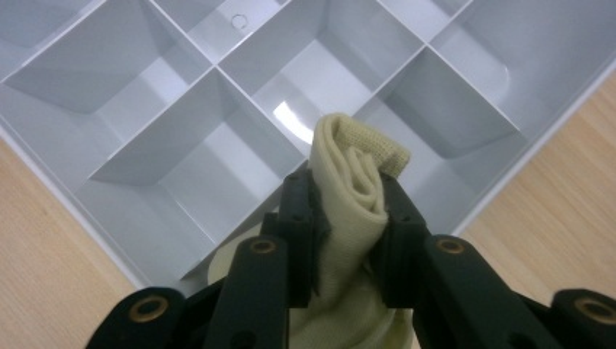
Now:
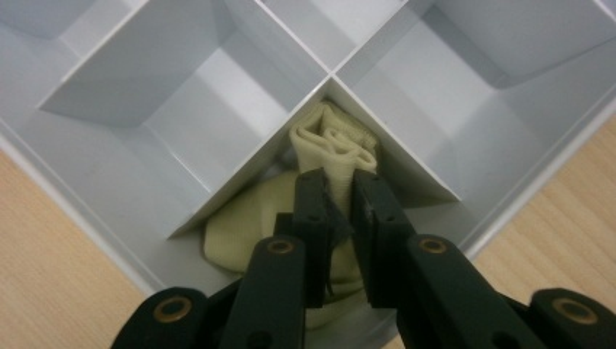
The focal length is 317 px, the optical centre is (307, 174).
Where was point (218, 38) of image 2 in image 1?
[223, 115]
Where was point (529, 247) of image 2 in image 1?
hidden
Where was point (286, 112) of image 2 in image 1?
[278, 177]
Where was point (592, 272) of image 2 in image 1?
hidden
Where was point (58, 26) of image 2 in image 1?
[97, 104]
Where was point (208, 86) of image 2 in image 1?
[213, 152]
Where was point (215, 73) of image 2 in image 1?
[220, 142]
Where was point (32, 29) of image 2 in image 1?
[78, 108]
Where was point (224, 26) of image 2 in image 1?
[228, 108]
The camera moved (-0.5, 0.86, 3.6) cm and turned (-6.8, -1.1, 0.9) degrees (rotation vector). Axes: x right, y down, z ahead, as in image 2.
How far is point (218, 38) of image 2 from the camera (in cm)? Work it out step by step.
Same point in image 1: (223, 115)
Lens distortion: small
Corrected for the turn = (223, 115) rotated by (6.8, 1.1, -0.9) degrees = (226, 77)
Shift in y = 77 - 38 = 39 px
Pixels from centre = 77 - 174 = -97 px
Depth = (focal length * move down - pixels from centre * move ahead) / shift = (317 * 0.86 - (-97) * 3.6) / 39 = (272.62 - (-349.2)) / 39 = 621.82 / 39 = 15.9 cm
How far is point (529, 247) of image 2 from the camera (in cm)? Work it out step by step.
Same point in image 1: hidden, so can't triangulate
Depth: about 15.9 cm
